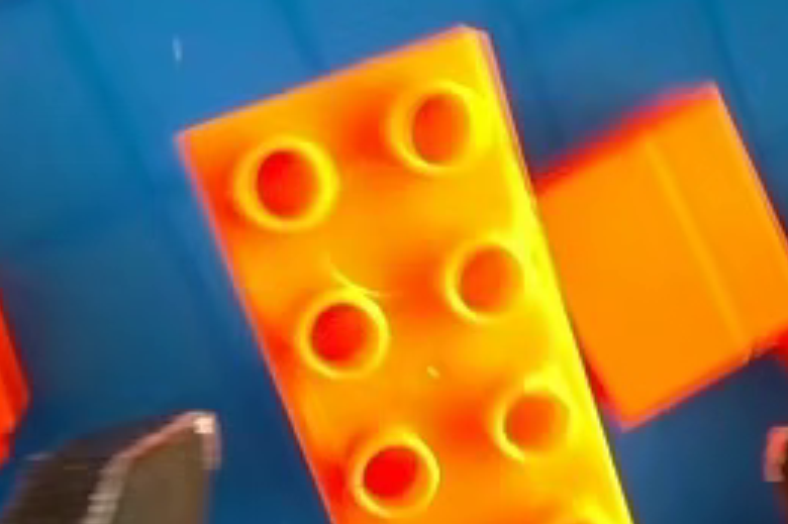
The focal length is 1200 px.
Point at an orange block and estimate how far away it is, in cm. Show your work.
Location: (371, 204)
Edge pixels: (285, 406), (559, 300)
Apparent size = sqrt((559 - 285)^2 + (406 - 300)^2) = 294 px
Actual size ≈ 2.8 cm
Distance = focal length * actual size / apparent size = 1200 * 2.8 / 294 = 11.4 cm
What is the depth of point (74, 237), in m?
0.150
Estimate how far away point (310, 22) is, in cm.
15.2
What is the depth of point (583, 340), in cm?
14.6
